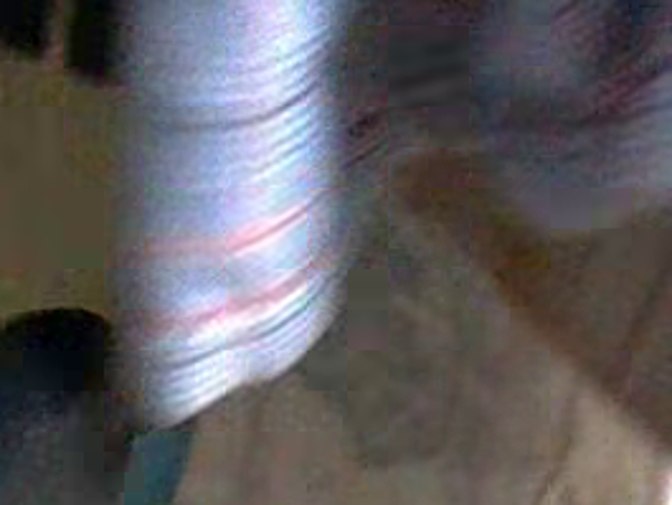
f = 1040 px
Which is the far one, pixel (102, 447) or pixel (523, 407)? Pixel (523, 407).
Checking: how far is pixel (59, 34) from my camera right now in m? About 0.179 m.
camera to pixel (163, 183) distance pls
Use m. About 0.075 m.
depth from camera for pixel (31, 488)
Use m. About 0.074 m.
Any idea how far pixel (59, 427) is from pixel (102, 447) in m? About 0.011 m.
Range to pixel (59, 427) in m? About 0.079 m.
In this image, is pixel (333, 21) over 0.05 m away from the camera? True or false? True.
